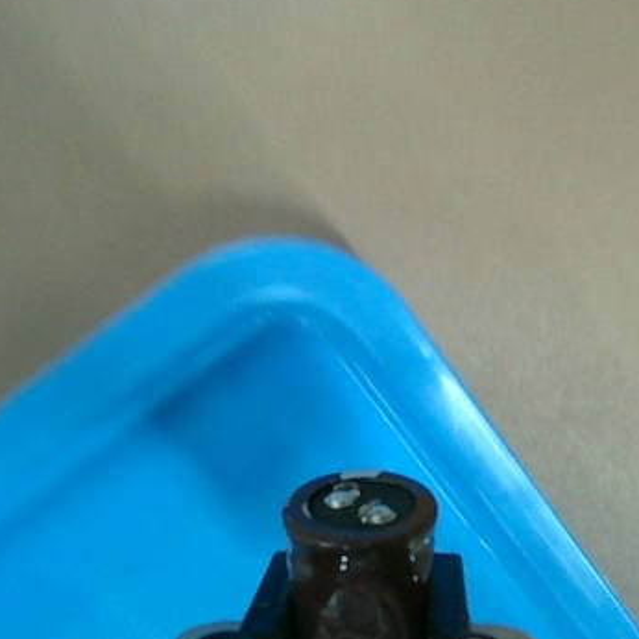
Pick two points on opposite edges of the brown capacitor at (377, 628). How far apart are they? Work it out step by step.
True size ≈ 2.4 cm
Opposite edges: (296, 628), (423, 628)
Apparent size = 423 - 296 = 127 px
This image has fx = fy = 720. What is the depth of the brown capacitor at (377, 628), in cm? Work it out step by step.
Depth = focal length × true size / apparent size = 720 × 2.4 / 127 = 13.6 cm
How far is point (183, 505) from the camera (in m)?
0.204
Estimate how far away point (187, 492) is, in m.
0.203
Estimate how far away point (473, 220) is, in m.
0.197
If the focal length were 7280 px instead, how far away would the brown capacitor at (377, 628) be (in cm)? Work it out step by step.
Depth = focal length × true size / apparent size = 7280 × 2.4 / 127 = 137.6 cm
